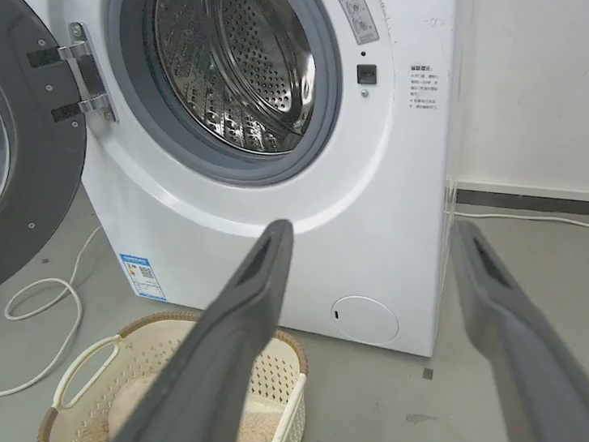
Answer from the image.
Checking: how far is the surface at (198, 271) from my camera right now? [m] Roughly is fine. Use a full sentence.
The surface at (198, 271) is at a depth of 0.75 metres.
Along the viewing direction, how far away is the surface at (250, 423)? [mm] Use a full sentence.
The surface at (250, 423) has a depth from the camera of 553 millimetres.
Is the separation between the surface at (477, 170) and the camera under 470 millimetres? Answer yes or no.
no
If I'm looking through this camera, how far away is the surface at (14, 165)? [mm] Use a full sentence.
The surface at (14, 165) appears at a camera distance of 562 millimetres.
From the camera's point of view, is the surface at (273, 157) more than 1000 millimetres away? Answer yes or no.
no
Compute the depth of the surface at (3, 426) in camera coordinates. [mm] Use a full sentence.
The surface at (3, 426) has a depth from the camera of 711 millimetres.
